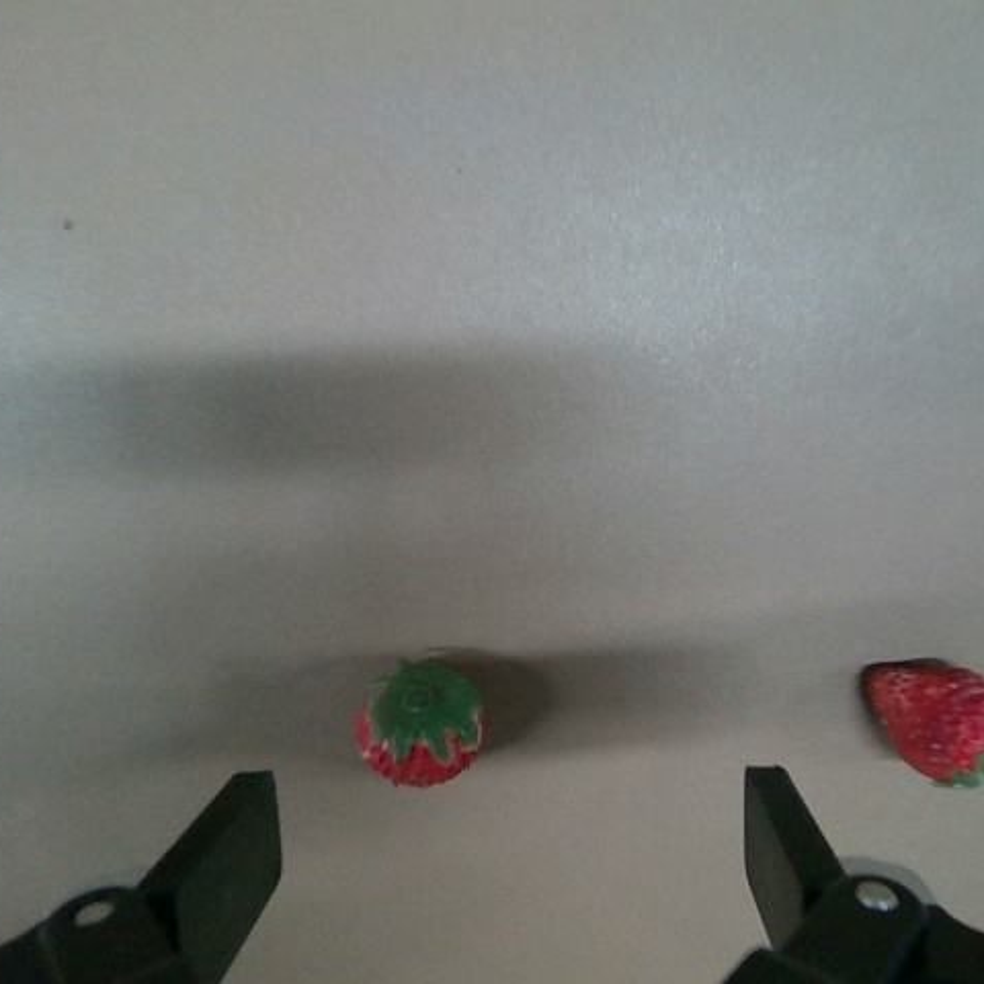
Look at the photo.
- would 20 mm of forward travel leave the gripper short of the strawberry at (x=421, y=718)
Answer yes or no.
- Yes.
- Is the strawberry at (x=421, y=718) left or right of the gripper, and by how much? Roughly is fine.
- 25 mm left.
